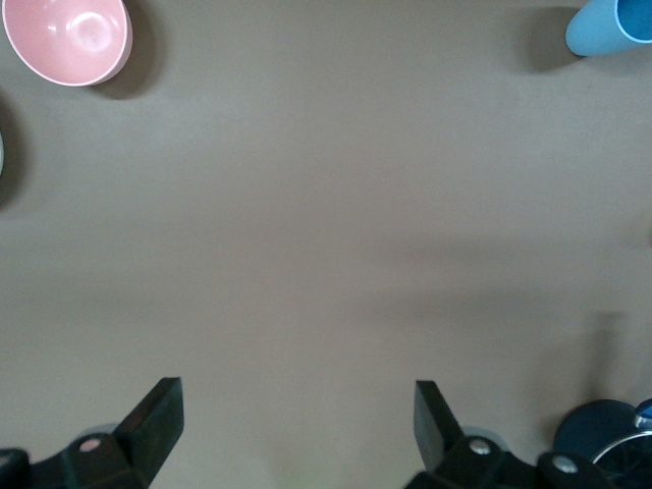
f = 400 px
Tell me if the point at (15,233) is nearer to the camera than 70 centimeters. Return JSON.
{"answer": true}
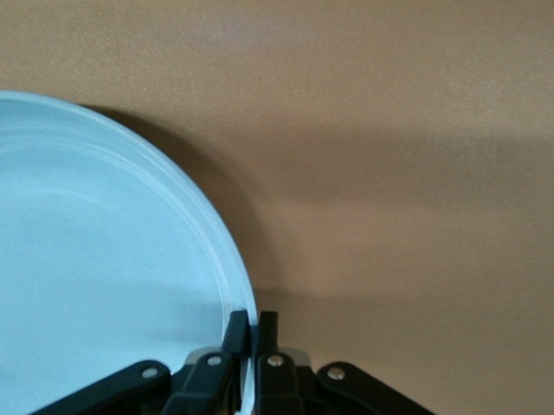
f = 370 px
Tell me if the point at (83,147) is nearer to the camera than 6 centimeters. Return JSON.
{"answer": false}
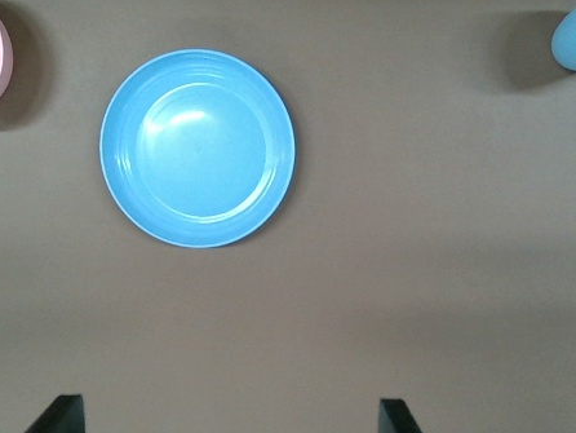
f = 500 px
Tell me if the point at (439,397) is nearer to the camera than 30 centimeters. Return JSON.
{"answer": false}
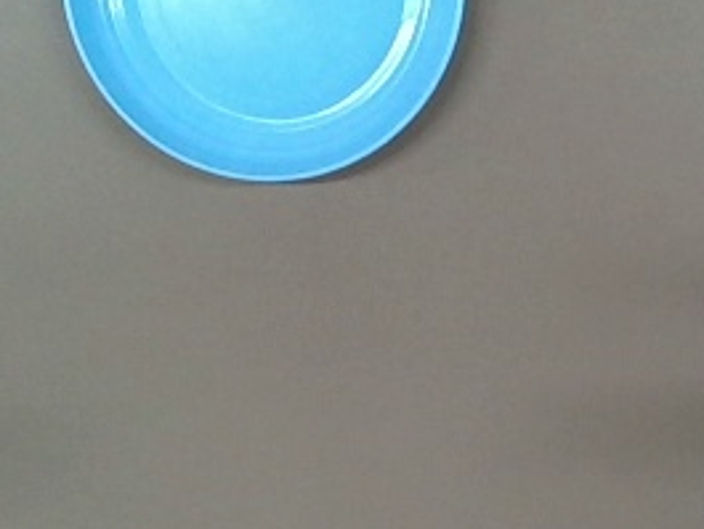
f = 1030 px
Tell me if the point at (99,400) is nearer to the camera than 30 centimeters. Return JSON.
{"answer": false}
